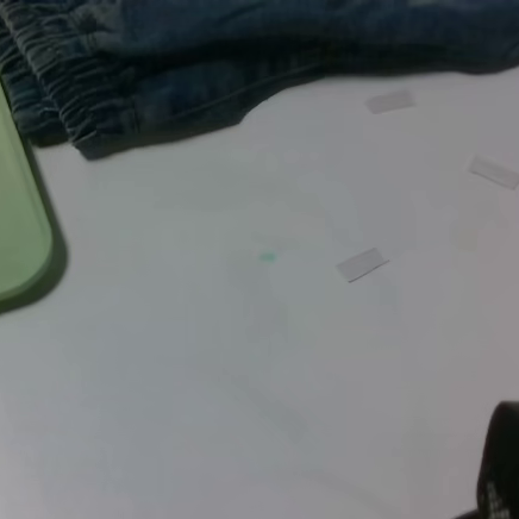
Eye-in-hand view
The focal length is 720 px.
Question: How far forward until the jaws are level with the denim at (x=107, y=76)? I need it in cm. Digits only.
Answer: 30.2

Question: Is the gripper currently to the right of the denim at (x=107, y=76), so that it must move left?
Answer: Yep.

